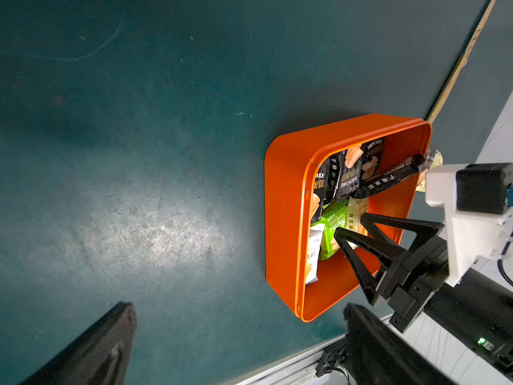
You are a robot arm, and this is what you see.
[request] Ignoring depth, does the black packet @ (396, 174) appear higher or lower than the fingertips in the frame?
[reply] Higher
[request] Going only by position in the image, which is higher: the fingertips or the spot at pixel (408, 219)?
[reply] The spot at pixel (408, 219)
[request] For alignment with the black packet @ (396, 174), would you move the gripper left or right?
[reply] Right
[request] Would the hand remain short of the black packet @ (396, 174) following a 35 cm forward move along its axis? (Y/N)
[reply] N
